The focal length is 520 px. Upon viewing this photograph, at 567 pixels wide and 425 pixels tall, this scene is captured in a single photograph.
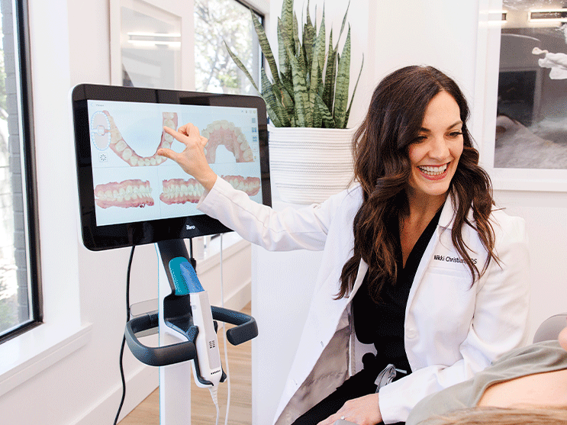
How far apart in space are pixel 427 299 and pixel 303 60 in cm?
101

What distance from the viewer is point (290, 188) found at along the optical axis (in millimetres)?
1934

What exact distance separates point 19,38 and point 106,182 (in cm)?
125

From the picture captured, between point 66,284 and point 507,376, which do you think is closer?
point 507,376

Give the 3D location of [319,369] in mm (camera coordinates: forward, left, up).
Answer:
(1633, -114, -493)

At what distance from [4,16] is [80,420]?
1695 millimetres

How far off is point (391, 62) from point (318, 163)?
805mm

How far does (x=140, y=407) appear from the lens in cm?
274

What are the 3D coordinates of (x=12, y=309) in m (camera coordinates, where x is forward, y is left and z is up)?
(2.23, 1.13, -0.40)

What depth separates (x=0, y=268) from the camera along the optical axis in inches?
84.8

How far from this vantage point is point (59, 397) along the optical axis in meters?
2.18

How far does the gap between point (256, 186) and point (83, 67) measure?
1120 mm

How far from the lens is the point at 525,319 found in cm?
135

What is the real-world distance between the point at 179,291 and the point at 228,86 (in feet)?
10.6

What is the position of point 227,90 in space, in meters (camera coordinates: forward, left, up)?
(4.31, 0.46, 1.01)

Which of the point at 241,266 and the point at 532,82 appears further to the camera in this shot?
the point at 241,266

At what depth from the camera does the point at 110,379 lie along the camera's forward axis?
2.52 meters

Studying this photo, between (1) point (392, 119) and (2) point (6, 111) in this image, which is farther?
(2) point (6, 111)

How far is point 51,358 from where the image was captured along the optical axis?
2089 mm

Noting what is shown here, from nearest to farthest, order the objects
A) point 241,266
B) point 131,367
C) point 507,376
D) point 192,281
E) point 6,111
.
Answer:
point 507,376, point 192,281, point 6,111, point 131,367, point 241,266

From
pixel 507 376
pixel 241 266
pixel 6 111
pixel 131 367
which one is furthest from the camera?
pixel 241 266

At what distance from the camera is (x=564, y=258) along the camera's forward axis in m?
2.30

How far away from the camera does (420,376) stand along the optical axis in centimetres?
137
